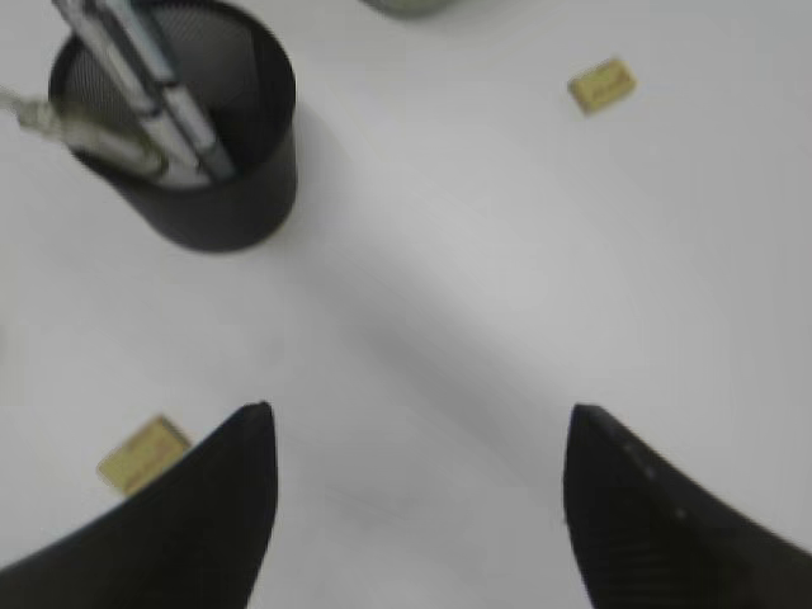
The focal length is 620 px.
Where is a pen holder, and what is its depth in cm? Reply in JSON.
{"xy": [235, 69], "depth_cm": 24.2}
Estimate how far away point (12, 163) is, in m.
0.295
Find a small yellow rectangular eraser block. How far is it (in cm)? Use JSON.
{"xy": [607, 83], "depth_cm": 33.6}
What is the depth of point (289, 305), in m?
0.304
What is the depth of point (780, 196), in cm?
35.2
